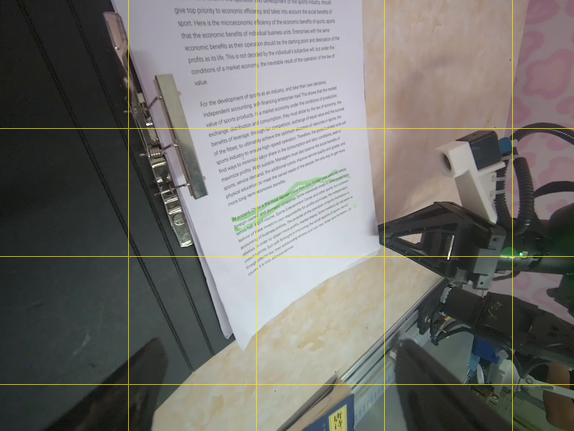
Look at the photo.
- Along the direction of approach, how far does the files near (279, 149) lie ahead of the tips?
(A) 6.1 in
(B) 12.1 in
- (A) 6.1 in
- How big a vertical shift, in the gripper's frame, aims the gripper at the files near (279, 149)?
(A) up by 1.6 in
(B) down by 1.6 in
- (A) up by 1.6 in
